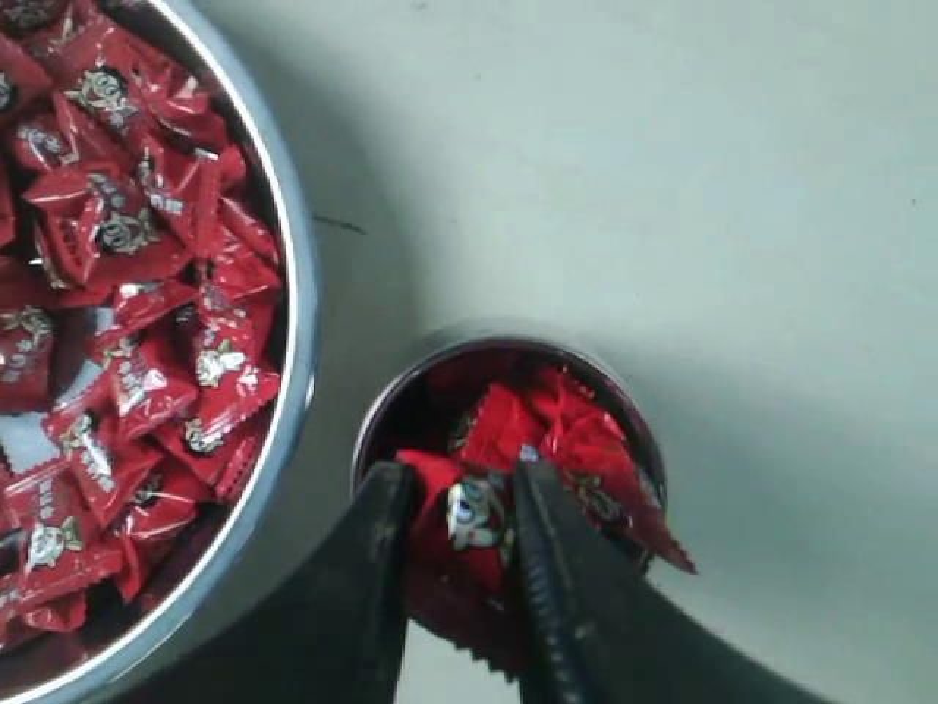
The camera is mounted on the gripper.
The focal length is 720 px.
Is the bowl at (60, 668) found on the right side of the jaws from the camera's view?
Answer:
No
Looking at this photo, what's the depth of the bowl at (60, 668) in metres? A rough figure will do.
Answer:
About 0.19 m
